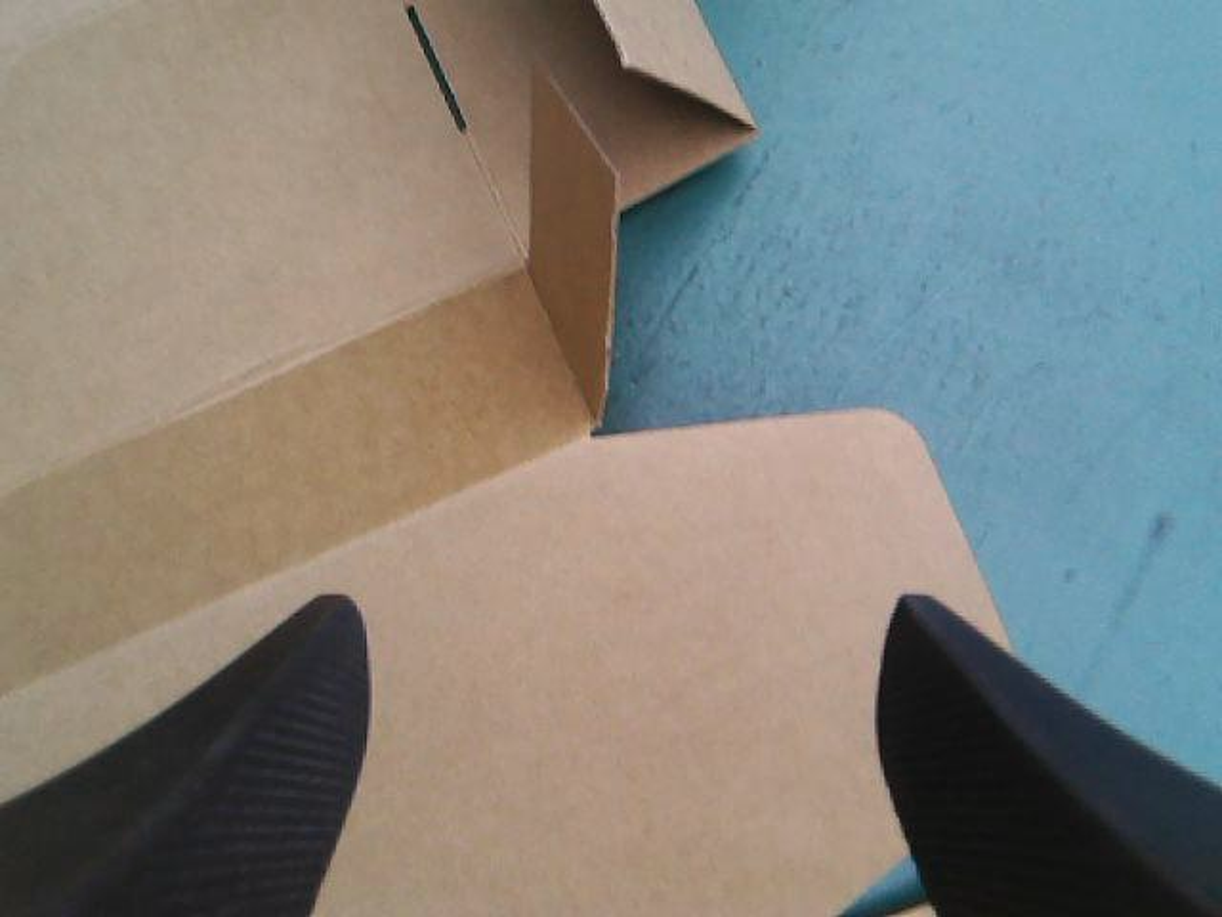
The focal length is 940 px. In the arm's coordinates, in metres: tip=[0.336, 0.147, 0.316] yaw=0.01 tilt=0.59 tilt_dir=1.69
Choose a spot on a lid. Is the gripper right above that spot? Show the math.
Lid: pixel (631, 574)
Spot straight below the gripper: (652, 642)
Offset right in the image ≈ -0.009 m
Offset up in the image ≈ 0.025 m
Image right, in the arm's axes = (cos(yaw), sin(yaw)) = (cos(0.01), sin(0.01)) = (1.000, 0.010)
Image up, in the arm's axes = (-sin(yaw), cos(yaw)) = (-0.010, 1.000)
Move = offset right × image right + offset up × image up = -0.009 × (1.000, 0.010) + 0.025 × (-0.010, 1.000) = (-0.009, 0.025) m
New position = tip + move = (0.336, 0.147) + (-0.009, 0.025) = (0.327, 0.172) m
Length of the move = √((-0.009)² + 0.025²) = 0.027 m
Lined up (within 0.02 m)? 0.027 ≥ 0.02, so no
